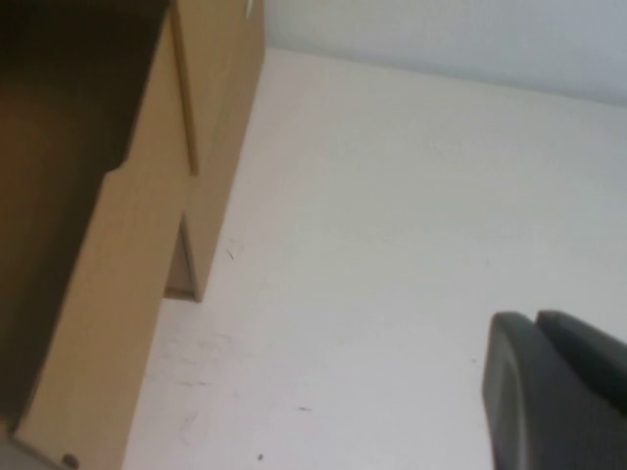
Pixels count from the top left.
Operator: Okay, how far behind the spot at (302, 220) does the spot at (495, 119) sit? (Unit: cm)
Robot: 10.0 cm.
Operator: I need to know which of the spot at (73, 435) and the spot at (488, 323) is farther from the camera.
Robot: The spot at (488, 323).
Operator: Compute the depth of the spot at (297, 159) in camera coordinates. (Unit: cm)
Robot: 61.8 cm.
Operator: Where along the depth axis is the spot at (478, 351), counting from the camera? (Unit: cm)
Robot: 48.3 cm.
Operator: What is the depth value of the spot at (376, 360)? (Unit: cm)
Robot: 47.5 cm.
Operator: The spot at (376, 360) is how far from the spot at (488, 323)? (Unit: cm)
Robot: 10.3 cm.
